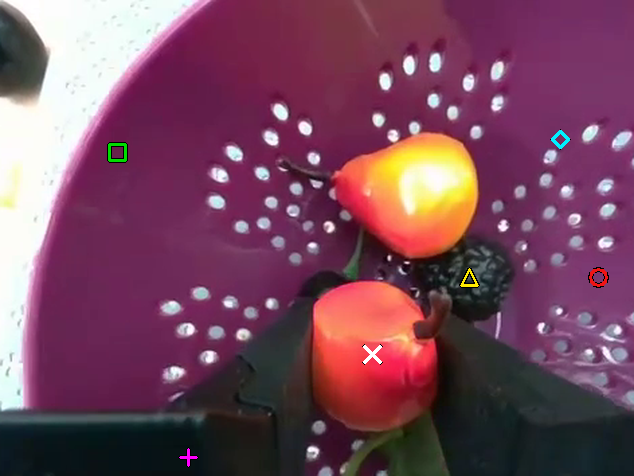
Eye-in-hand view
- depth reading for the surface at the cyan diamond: 0.102m.
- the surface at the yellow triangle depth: 0.113m.
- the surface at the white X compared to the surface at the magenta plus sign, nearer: The surface at the magenta plus sign.
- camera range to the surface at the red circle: 0.105m.
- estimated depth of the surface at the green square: 0.081m.
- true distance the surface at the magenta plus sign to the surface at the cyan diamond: 0.104m.
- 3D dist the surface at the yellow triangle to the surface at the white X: 0.044m.
